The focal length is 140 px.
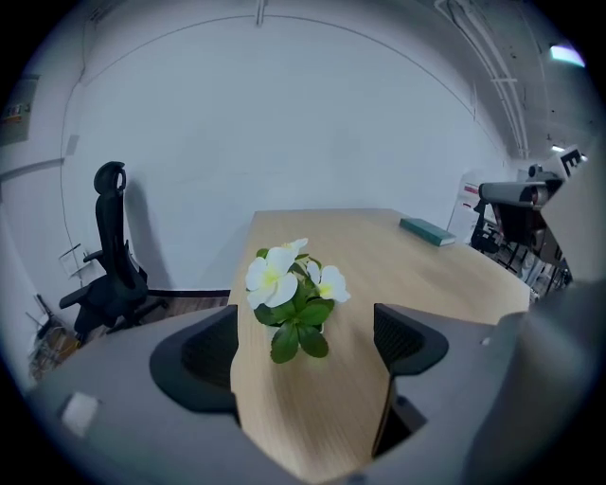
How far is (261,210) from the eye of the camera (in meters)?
0.81

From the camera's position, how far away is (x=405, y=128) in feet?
2.51

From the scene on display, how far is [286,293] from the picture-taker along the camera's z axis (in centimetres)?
11.1

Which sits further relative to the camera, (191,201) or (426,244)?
(191,201)

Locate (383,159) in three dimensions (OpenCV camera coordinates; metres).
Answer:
(0.556, -0.571, 0.849)

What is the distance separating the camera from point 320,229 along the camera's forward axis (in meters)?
0.57

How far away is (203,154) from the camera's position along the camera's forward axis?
617 millimetres

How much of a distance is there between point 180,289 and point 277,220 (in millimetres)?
1122

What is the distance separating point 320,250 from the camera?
422 mm

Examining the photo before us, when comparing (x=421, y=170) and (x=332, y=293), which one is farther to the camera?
(x=421, y=170)

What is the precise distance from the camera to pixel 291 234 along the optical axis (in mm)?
518

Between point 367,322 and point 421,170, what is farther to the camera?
point 421,170

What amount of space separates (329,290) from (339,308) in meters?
0.14

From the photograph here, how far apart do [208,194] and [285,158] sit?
0.49 m

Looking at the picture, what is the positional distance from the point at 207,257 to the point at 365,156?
1.28 meters

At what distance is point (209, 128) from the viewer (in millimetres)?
562

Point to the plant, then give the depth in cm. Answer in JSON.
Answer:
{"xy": [293, 295], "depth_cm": 10.9}

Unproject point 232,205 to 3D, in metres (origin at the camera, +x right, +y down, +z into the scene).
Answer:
(-0.429, -0.213, 0.784)
